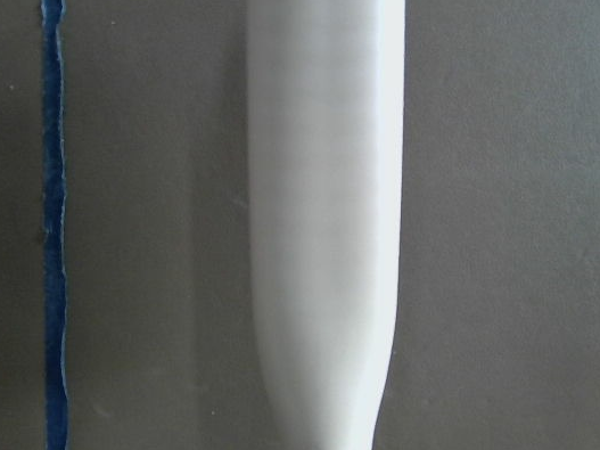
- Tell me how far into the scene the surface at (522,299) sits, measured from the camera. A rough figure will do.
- 0.23m
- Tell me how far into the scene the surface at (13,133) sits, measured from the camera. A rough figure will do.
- 0.22m
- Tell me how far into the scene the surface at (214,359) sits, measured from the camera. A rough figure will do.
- 0.23m
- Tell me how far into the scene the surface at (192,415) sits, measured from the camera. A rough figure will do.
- 0.23m
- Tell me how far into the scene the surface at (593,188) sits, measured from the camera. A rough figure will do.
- 0.23m
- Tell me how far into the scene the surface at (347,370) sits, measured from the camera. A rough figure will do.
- 0.11m
